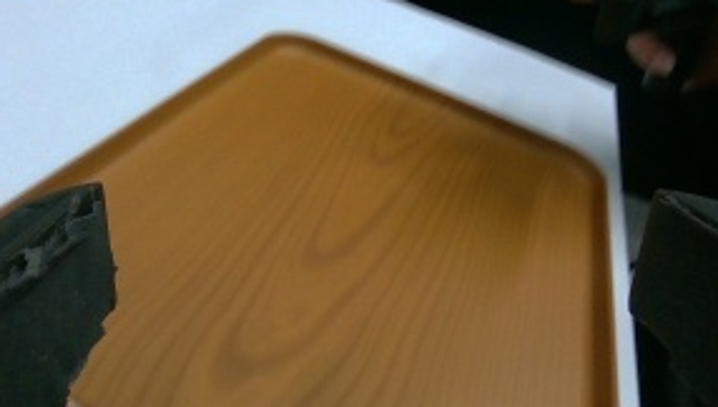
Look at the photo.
Which is closer to the camera if you compare the spot at (x=696, y=342) and the spot at (x=362, y=292)?
spot at (x=696, y=342)
The spot at (x=71, y=6) nearer to the lens than the spot at (x=420, y=267)?
no
In this picture, how far from the camera is the spot at (x=161, y=192)? Give it in inches. Number only.
10.5
